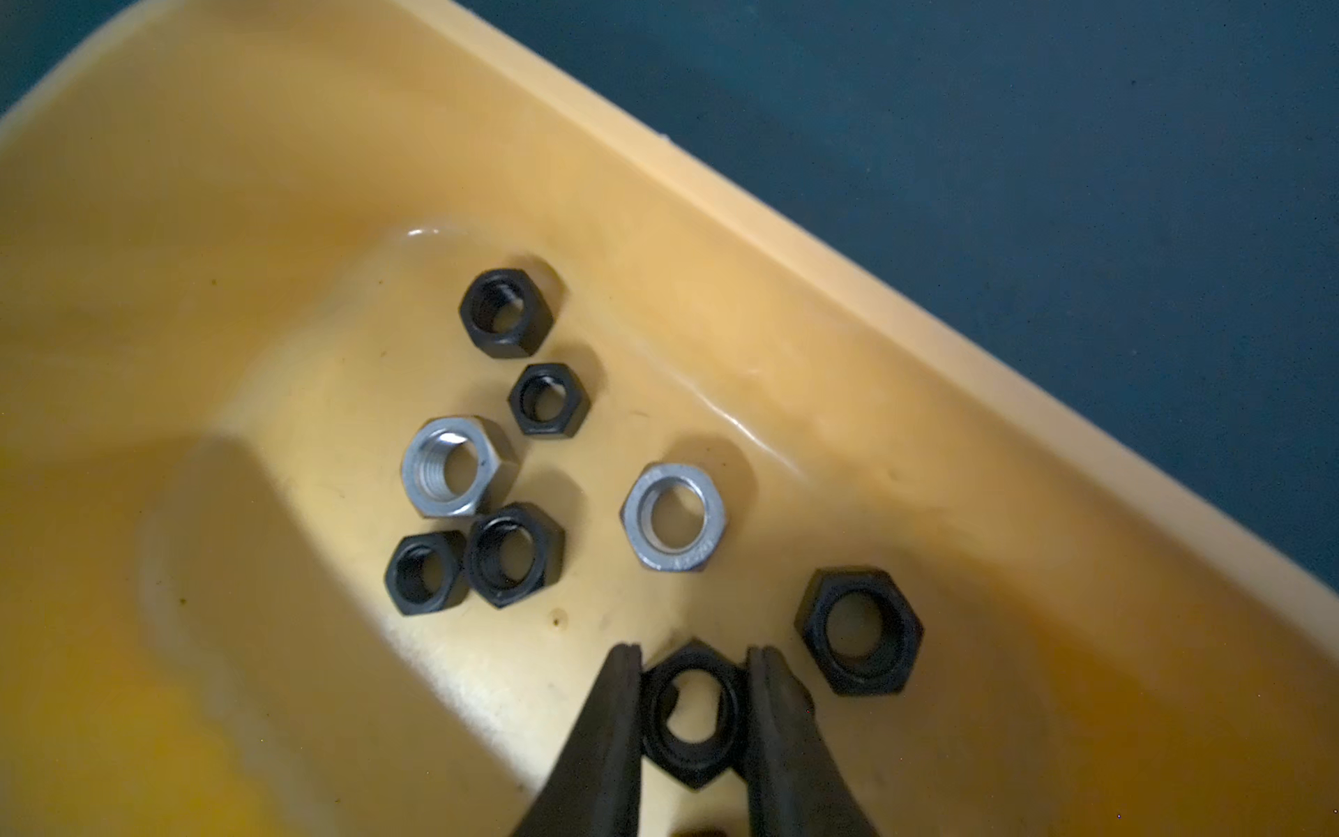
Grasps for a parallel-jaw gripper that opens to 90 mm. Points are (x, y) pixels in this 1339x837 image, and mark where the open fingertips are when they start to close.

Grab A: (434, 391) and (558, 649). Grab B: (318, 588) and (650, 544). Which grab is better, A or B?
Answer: A

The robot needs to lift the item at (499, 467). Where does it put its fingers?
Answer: [[347, 584], [600, 476]]

